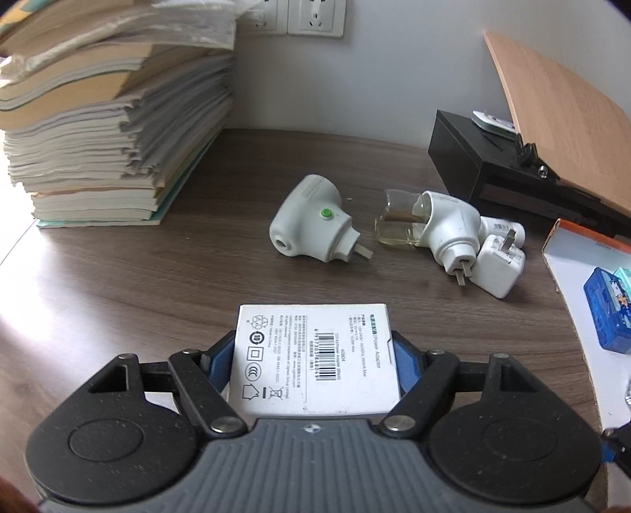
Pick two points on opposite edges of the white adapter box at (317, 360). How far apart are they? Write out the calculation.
True size ≈ 7.0 cm
Edge pixels: (232, 361), (395, 360)
Apparent size = √((395 - 232)² + (361 - 360)²) = 163 px
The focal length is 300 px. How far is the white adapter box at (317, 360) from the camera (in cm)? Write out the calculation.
Depth = focal length × true size / apparent size = 300 × 7.0 / 163 = 12.9 cm
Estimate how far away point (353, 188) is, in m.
0.317
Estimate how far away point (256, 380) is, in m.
0.115
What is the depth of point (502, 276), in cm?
20.1
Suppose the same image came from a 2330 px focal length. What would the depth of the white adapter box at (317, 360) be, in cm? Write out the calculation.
Depth = focal length × true size / apparent size = 2330 × 7.0 / 163 = 100.1 cm
